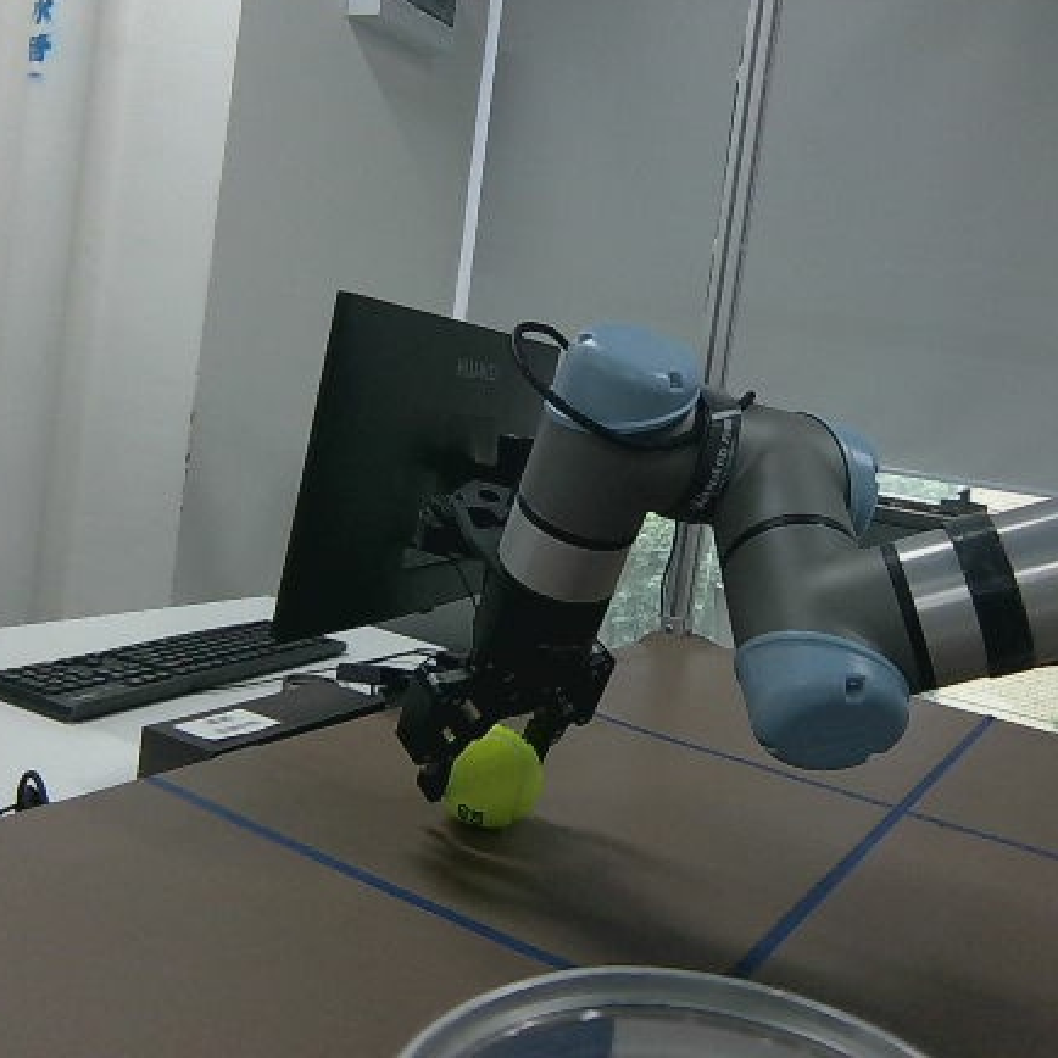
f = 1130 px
Judging by the image, how wide do you think the ball near (498, 776) is?
A) 12.1 centimeters
B) 3.3 centimeters
C) 6.4 centimeters
D) 23.0 centimeters
C
Depth to the ball near (498, 776), please.
A) 35.9 centimeters
B) 71.8 centimeters
B
